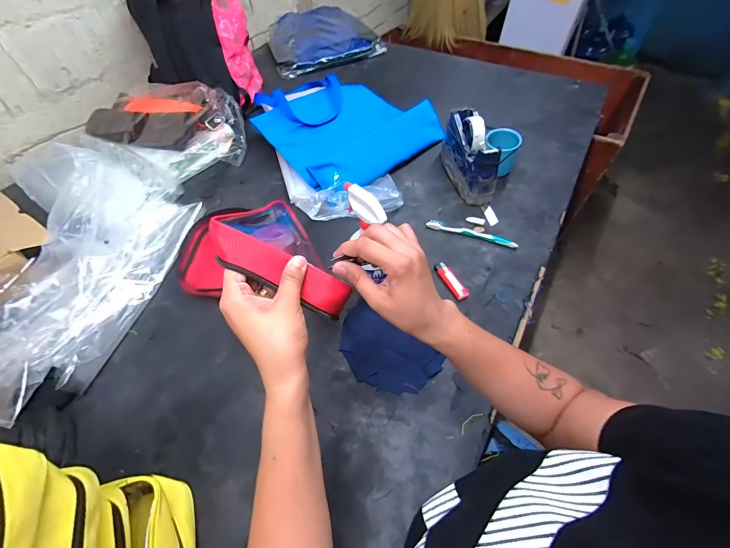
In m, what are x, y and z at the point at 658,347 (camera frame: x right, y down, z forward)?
(1.213, 0.305, 1.289)

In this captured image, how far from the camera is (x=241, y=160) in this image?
2.649 ft

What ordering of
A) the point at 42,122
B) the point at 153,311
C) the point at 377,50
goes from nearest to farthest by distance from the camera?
the point at 153,311 < the point at 42,122 < the point at 377,50

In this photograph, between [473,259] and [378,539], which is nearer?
[378,539]

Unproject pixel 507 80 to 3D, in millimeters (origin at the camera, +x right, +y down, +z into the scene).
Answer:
(465, -634, 1021)

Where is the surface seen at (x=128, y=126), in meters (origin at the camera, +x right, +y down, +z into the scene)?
(-0.586, -0.366, 0.775)

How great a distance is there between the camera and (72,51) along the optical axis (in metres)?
0.811

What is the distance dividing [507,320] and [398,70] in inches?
38.04

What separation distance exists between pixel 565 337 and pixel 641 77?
113.0cm

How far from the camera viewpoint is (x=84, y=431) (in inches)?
18.11

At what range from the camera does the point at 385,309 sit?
29.2 centimetres

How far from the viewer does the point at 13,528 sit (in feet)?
0.700

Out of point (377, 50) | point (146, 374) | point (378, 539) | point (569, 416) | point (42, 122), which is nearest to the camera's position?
point (569, 416)

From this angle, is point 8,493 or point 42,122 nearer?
point 8,493

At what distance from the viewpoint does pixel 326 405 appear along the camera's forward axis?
0.467m

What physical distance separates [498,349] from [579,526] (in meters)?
0.163

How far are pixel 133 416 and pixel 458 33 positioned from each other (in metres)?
2.006

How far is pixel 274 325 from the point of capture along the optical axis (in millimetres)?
258

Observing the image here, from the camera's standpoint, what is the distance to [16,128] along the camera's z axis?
2.575ft

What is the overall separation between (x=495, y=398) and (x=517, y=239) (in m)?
0.390

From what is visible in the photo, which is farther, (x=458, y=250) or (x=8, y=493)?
(x=458, y=250)

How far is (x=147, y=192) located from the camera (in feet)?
2.436

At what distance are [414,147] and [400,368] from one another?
1.856 feet
